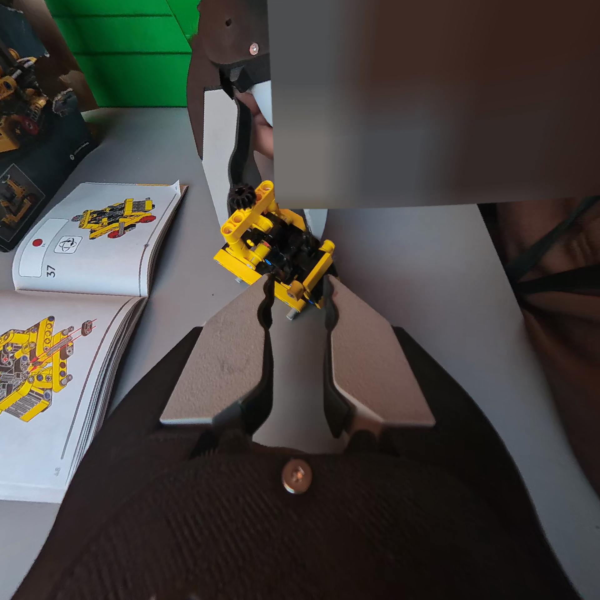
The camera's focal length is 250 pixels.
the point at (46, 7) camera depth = 19.7 cm.
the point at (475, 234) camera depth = 20.9 cm.
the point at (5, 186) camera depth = 19.4 cm.
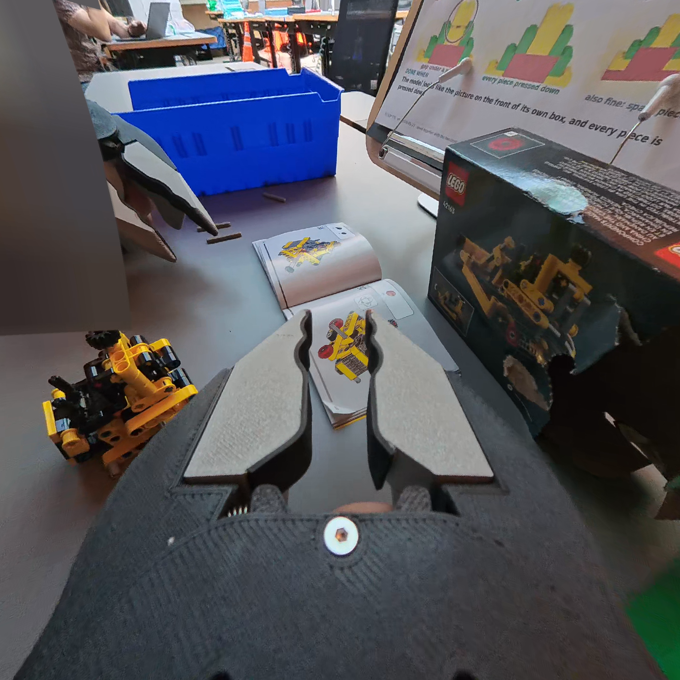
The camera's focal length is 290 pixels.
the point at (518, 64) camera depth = 21.3 cm.
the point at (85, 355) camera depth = 22.7 cm.
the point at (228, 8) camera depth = 465.7 cm.
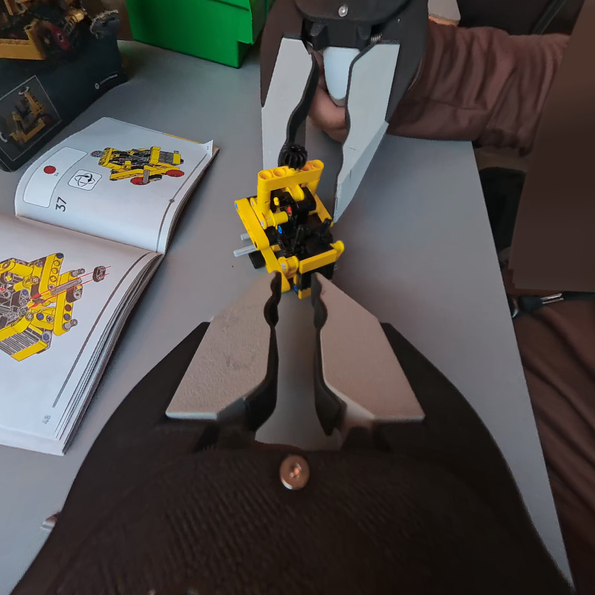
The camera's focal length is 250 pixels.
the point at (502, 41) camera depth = 24.7 cm.
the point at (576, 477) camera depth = 19.7 cm.
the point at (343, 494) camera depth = 4.7 cm.
